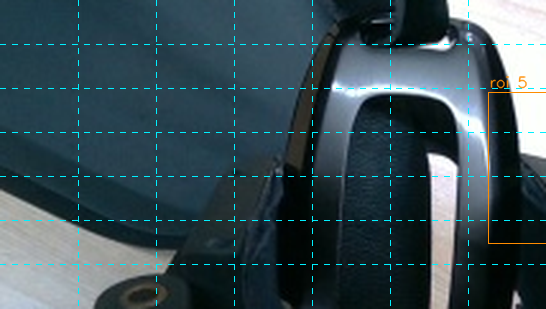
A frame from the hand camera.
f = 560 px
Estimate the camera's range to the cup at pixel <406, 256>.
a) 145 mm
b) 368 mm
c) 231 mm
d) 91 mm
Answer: d
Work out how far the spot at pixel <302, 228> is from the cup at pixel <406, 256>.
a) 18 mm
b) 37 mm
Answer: a
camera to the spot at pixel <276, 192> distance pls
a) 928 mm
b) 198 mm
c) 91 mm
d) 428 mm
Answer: c
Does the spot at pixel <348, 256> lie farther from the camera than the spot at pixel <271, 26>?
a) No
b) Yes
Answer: a
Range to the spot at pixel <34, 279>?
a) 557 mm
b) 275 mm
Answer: b
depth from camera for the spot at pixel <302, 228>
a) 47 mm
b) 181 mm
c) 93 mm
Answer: c
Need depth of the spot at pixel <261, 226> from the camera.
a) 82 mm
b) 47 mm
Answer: a
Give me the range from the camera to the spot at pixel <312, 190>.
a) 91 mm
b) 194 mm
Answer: a
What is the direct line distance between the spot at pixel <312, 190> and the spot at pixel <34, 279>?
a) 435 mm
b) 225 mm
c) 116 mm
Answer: b
